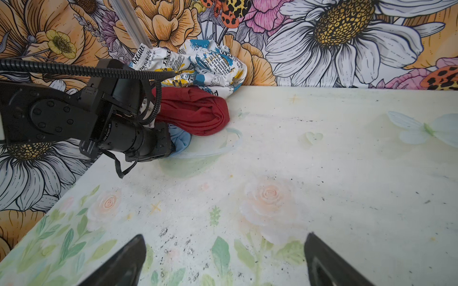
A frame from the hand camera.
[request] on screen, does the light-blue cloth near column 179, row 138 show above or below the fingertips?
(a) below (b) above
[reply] b
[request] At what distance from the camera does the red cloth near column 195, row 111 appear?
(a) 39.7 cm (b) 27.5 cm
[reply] a
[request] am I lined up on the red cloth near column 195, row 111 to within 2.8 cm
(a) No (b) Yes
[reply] a
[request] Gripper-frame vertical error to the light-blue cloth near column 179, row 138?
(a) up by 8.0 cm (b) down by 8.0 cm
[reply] b
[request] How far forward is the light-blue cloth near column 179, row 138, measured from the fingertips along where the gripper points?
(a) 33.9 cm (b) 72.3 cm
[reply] a
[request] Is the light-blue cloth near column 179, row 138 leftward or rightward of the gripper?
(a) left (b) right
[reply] a
